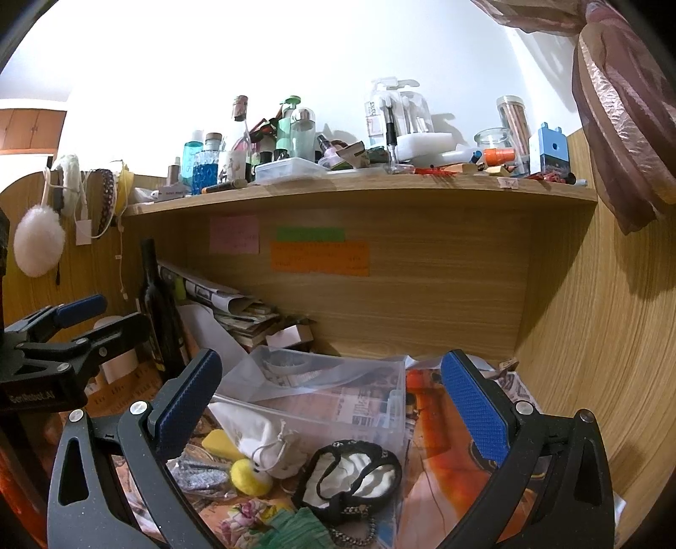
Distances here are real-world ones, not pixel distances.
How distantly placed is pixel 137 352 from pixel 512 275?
0.74 meters

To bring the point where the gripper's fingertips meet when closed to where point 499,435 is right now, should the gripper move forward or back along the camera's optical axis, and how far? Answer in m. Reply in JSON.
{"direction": "back", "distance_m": 0.073}

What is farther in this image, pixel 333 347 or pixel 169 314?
pixel 333 347

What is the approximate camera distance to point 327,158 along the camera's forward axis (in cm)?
37.7

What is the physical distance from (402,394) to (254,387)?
10.31 inches

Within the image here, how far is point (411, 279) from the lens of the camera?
0.46 m

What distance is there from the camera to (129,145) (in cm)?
66.7

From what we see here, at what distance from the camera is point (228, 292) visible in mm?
475

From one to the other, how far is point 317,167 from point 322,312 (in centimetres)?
32.3

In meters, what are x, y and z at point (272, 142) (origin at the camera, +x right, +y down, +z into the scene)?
(-0.114, -0.265, 0.447)

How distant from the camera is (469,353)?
0.45 meters

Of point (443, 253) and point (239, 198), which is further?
point (443, 253)

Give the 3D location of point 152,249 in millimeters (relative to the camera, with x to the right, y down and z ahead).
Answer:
(-316, -53, 381)

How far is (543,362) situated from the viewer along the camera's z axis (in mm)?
292

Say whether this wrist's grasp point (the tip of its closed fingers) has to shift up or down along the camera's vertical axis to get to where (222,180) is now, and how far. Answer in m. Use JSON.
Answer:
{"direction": "up", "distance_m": 0.179}

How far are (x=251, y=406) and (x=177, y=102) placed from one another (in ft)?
2.82

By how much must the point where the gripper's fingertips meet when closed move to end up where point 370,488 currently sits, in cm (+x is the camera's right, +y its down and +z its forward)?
(3.9, 17.9, 7.4)

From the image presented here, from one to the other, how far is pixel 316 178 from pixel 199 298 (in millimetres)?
340

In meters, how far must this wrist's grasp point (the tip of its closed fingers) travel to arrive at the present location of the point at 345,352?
0.42

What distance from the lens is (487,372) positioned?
431 millimetres

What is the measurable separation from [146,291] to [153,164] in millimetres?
528

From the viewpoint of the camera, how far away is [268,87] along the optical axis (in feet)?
1.59

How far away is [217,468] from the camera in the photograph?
21.7 cm

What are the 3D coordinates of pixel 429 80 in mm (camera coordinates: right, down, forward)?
(198, -403, 384)

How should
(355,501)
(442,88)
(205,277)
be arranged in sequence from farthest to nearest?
(205,277) > (442,88) > (355,501)

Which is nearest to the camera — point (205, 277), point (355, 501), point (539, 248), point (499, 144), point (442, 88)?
point (355, 501)

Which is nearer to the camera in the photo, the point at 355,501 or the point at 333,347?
the point at 355,501
